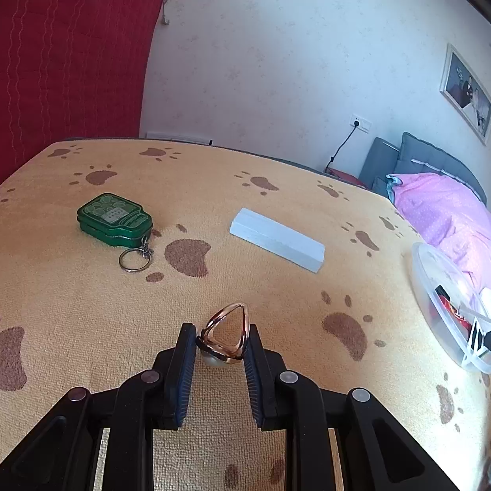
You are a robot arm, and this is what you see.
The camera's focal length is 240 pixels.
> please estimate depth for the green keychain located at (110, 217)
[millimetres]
179 mm.
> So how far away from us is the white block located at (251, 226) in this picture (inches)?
8.5 in.
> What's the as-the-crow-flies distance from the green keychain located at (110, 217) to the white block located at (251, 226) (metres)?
0.122 m.
